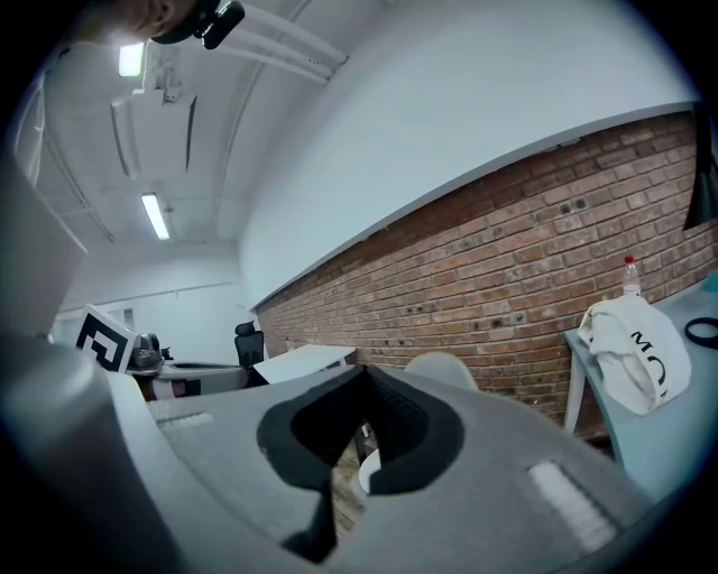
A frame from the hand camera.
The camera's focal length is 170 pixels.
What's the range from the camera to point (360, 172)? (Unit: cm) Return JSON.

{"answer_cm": 79.0}

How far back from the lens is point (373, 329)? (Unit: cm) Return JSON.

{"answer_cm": 107.9}

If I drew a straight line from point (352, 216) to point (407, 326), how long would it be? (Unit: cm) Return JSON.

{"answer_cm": 66.6}

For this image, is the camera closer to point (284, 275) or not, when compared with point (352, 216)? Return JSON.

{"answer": false}

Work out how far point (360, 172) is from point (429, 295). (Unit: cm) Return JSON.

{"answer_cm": 71.9}

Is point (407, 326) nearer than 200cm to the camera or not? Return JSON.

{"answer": true}

